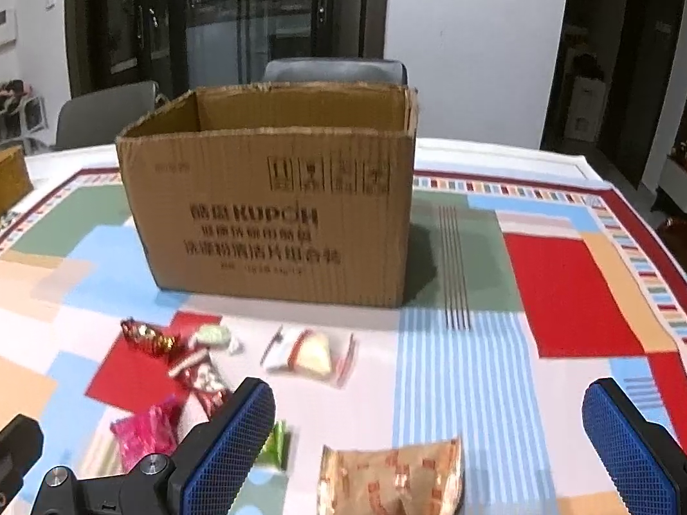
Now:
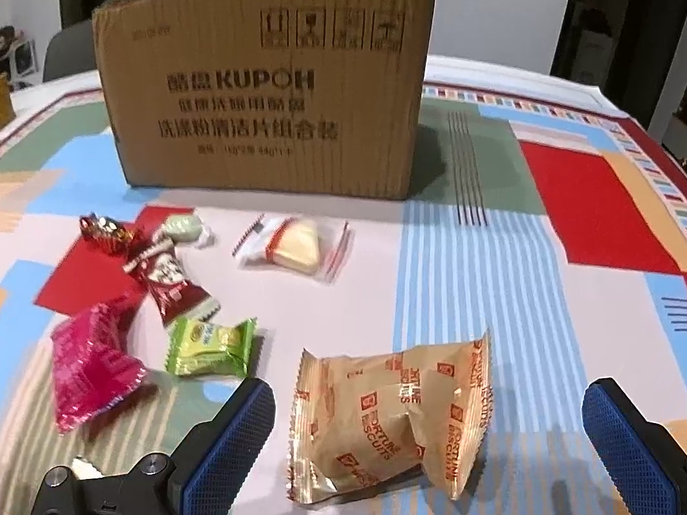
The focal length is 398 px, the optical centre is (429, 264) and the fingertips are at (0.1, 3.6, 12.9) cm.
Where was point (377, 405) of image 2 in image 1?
[379, 490]
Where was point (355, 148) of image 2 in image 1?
[356, 270]
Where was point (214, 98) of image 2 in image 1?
[233, 227]
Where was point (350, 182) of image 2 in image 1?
[354, 295]
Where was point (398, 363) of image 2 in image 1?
[394, 459]
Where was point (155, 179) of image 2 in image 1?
[182, 284]
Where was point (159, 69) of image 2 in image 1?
[181, 198]
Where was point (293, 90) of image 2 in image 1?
[300, 224]
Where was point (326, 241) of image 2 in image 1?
[336, 352]
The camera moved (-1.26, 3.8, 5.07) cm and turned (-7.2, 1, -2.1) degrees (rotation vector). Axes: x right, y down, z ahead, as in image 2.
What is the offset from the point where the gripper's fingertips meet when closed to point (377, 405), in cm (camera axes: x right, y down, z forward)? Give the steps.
In image 1: (379, 490)
Lens distortion: too large to triangulate
Estimated depth ≈ 12.7 cm
Right of the camera ≈ -1.7 cm
Down from the camera ≈ 4.7 cm
Offset = (right, down, depth) - fingertips = (-1.7, 4.7, 12.7) - (0.1, 3.6, 12.9) = (-1.8, 1.1, -0.2) cm
Between the fingers? yes
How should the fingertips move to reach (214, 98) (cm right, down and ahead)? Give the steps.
In image 1: (233, 227)
Lens distortion: too large to triangulate
Estimated depth ≈ 20.5 cm
Right of the camera ≈ -13.3 cm
Down from the camera ≈ -10.3 cm
Offset = (right, down, depth) - fingertips = (-13.3, -10.3, 20.5) - (0.1, 3.6, 12.9) = (-13.4, -13.9, 7.6) cm
Between the fingers? no
